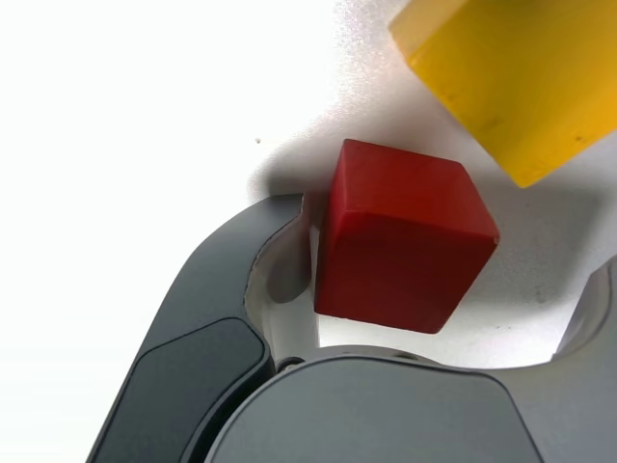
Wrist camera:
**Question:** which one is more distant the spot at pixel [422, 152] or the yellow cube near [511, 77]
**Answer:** spot at pixel [422, 152]

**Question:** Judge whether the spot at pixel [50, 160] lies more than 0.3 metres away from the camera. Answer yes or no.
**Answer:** No

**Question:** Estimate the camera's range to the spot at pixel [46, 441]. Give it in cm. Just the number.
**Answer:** 29.4

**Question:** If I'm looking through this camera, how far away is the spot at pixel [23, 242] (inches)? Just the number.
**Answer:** 6.3

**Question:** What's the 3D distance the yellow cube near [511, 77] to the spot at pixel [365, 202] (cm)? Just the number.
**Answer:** 4.0

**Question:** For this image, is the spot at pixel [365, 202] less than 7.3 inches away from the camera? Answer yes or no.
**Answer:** Yes

